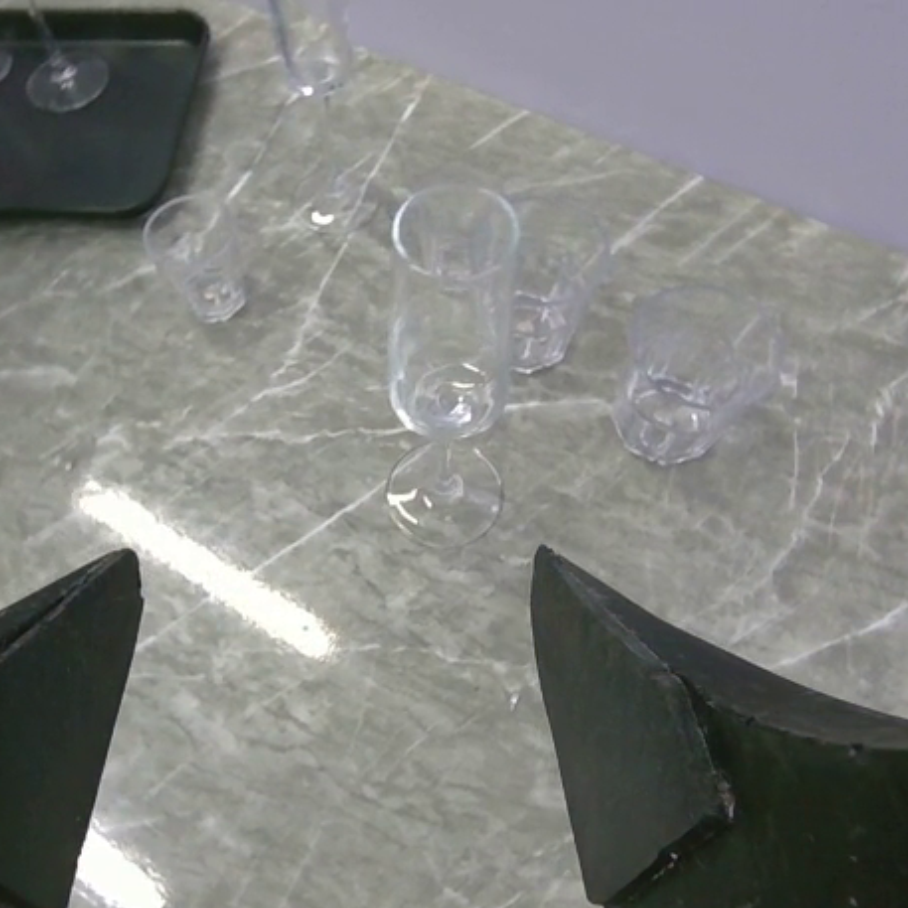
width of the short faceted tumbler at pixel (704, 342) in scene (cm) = 9.1
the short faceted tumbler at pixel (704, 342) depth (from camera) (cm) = 53.6
